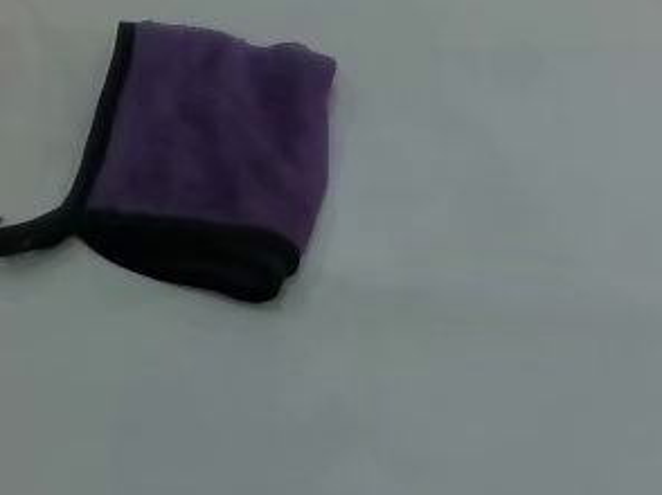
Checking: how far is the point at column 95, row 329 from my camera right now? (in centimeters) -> 54.9 cm
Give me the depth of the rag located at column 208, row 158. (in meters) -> 0.576 m
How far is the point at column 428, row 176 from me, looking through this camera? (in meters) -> 0.589 m
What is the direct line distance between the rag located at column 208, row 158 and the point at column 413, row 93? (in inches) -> 3.9 in
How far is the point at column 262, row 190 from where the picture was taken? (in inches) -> 22.4 in
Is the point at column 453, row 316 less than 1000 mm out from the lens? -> yes
